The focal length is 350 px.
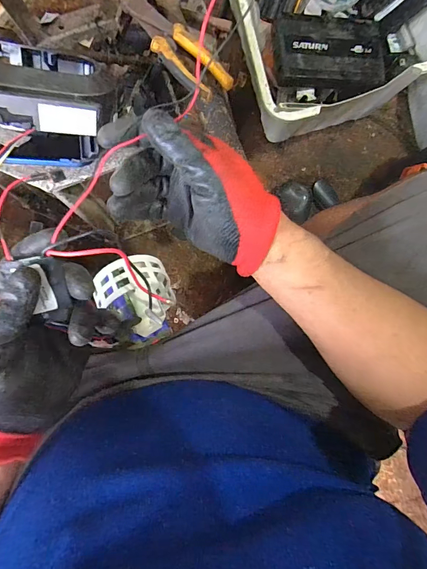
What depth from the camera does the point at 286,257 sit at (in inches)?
11.07

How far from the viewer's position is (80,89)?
34.6 cm

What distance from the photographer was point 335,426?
37.1 centimetres

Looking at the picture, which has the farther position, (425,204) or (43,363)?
(425,204)

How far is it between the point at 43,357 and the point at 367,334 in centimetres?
26.0

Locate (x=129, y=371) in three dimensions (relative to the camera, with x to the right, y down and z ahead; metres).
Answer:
(-0.091, 0.094, 0.398)

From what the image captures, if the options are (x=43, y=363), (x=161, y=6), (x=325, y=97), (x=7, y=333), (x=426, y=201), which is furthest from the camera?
(x=325, y=97)

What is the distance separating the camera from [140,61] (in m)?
0.43

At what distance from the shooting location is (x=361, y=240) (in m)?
0.36

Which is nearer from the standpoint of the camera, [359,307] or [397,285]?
[359,307]

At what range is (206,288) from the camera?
816 millimetres

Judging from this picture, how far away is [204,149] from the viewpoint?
0.819 feet

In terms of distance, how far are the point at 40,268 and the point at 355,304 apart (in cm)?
24.8

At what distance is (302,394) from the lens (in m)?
0.37

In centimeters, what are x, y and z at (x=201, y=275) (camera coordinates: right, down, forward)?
(-2.6, -2.3, 81.6)

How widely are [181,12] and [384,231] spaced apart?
0.36 m

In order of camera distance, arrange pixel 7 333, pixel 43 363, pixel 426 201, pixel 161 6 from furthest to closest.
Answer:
1. pixel 161 6
2. pixel 426 201
3. pixel 43 363
4. pixel 7 333

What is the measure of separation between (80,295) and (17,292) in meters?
0.04

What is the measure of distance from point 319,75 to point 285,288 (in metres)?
0.43

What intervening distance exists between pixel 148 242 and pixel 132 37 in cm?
44.2

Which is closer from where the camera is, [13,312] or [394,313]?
[13,312]

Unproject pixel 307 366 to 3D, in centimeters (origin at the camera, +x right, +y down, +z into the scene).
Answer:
(9.9, 8.4, 37.1)

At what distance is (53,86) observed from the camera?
334mm
